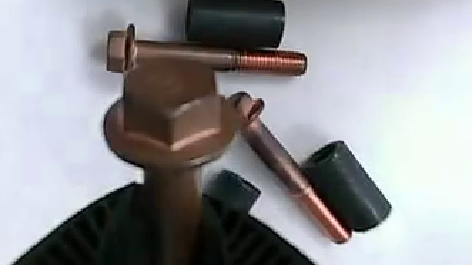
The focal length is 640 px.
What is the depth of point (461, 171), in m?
0.262
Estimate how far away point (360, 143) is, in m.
0.256
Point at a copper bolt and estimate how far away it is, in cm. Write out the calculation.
Position in the image: (277, 158)
Edges: (236, 94), (336, 242)
Size in pixels = sqrt((336 - 236)^2 + (242 - 94)^2) = 179 px
Real size ≈ 7.2 cm
Distance = focal length * real size / size in pixels = 640 * 7.2 / 179 = 25.7 cm
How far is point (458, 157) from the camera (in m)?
0.261
